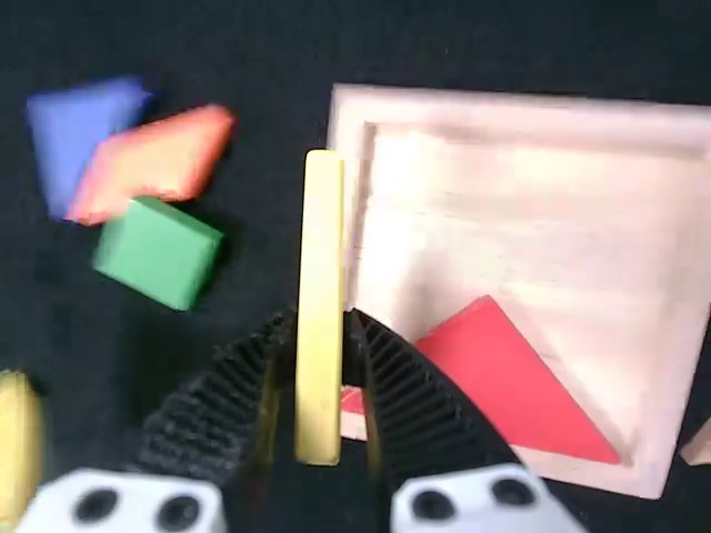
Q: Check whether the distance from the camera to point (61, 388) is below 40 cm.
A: yep
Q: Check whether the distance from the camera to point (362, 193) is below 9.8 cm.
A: nope
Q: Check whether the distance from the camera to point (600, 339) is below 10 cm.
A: nope
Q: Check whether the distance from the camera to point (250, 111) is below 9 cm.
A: nope
